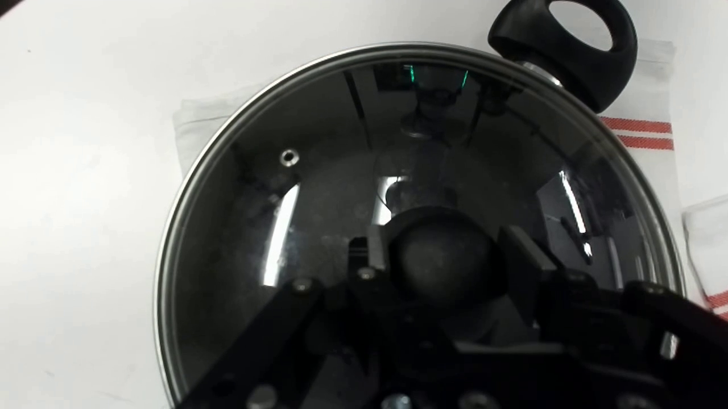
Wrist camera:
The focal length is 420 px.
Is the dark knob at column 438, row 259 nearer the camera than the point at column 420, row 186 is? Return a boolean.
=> True
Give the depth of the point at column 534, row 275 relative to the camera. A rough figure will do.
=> 0.14 meters
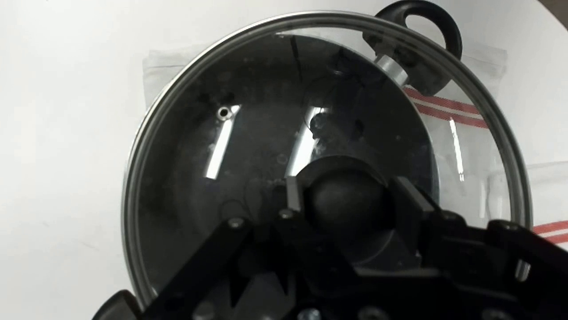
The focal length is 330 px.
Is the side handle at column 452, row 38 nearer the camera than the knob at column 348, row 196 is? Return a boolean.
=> False
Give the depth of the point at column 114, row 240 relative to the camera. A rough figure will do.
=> 0.35 meters
